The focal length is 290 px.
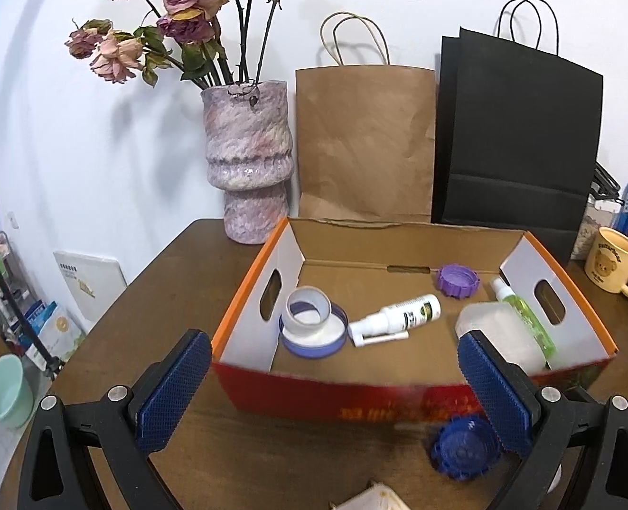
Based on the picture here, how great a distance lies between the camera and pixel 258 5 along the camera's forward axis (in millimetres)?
335

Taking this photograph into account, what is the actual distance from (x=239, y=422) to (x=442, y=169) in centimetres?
37.7

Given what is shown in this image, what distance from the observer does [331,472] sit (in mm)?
164

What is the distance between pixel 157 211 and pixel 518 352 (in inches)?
26.12

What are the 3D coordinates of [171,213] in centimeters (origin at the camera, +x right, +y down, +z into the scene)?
(-30.6, -8.5, 56.9)

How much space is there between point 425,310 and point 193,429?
0.237 meters

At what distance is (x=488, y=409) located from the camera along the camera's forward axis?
0.236ft

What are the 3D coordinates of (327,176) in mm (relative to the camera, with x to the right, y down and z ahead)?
(19, -115, 418)

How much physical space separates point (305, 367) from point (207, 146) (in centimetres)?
31.0

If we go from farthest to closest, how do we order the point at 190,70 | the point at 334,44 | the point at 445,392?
the point at 334,44
the point at 190,70
the point at 445,392

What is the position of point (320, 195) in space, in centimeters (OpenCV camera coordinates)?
(1.0, -9.0, 43.9)

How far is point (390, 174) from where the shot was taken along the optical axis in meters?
0.384

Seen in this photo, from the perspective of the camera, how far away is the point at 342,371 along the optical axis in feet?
0.794

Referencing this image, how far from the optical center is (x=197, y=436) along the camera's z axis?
0.612 ft

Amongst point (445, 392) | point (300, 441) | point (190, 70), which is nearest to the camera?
point (445, 392)

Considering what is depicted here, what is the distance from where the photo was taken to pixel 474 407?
0.547 feet

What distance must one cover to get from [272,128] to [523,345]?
0.375m

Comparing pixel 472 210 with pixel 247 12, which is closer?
pixel 247 12

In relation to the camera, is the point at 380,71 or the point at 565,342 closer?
the point at 565,342

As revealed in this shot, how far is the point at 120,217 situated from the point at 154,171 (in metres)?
0.183

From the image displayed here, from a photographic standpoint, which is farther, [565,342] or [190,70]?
[190,70]

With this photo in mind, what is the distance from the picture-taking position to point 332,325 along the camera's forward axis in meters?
0.272

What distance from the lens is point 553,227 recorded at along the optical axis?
1.081ft
